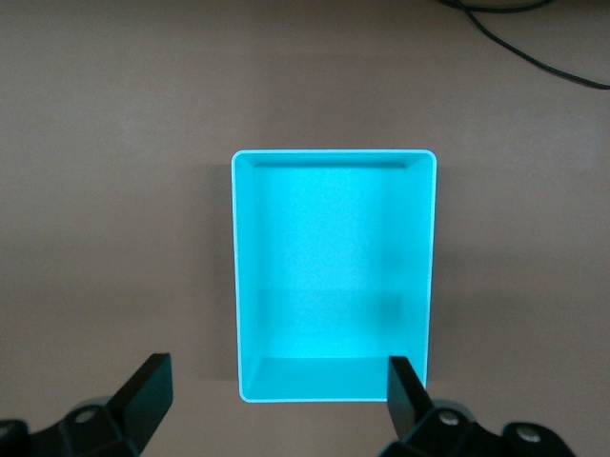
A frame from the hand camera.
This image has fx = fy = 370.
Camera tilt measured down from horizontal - 83 degrees
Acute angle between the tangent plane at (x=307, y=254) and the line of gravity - 90 degrees
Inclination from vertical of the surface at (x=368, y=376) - 6 degrees
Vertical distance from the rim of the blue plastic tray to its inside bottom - 8 cm
